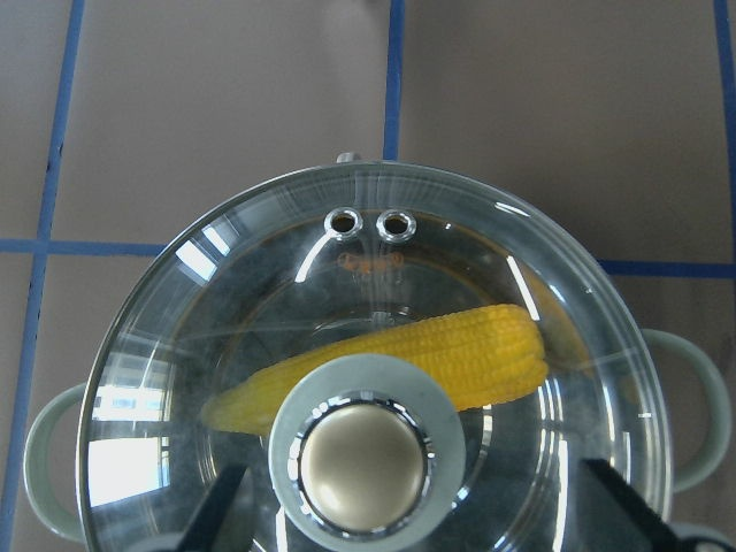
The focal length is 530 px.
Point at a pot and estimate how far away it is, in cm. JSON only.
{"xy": [269, 255], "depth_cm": 26.2}
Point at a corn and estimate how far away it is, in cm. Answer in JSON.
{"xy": [484, 353], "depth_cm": 25.9}
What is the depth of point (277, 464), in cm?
16.9
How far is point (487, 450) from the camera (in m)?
0.297
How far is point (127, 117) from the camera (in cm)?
38.6
